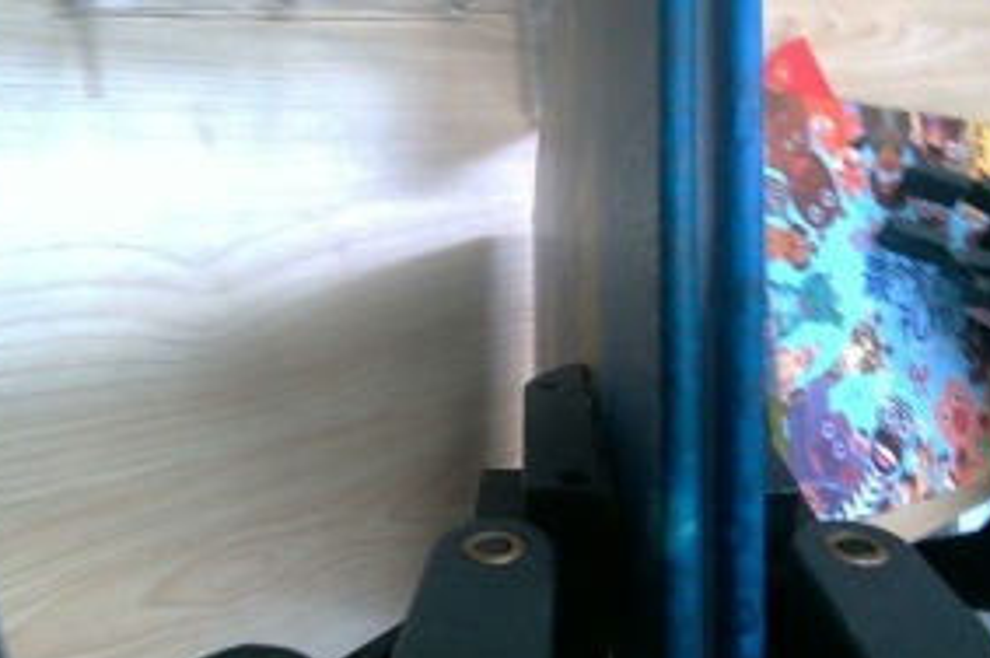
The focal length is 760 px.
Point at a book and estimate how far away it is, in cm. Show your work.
Location: (897, 376)
Endpoints: (876, 106), (902, 504)
Apparent span = √((902 - 876)² + (504 - 106)²) = 399 px
Real span ≈ 25.5 cm
Distance from the camera = focal length · real span / apparent span = 760 · 25.5 / 399 = 48.6 cm
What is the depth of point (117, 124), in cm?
28.0
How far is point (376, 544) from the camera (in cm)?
32.9
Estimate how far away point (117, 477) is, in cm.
27.8
